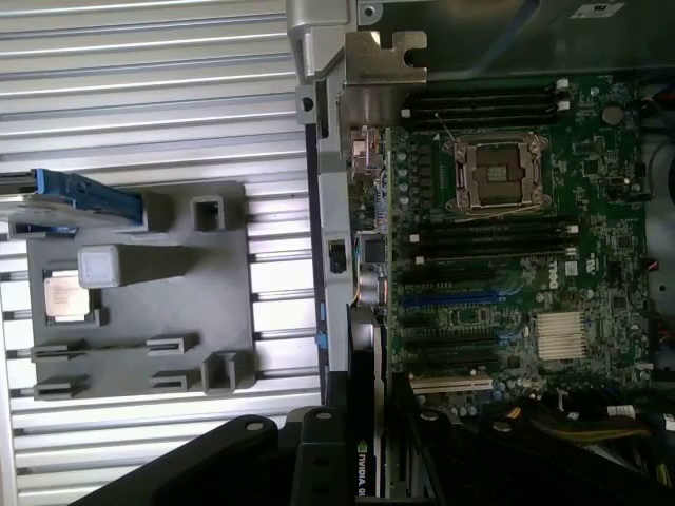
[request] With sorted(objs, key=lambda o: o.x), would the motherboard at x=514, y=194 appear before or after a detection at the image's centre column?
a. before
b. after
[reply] b
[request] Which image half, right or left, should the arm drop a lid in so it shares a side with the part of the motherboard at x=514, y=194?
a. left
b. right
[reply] b
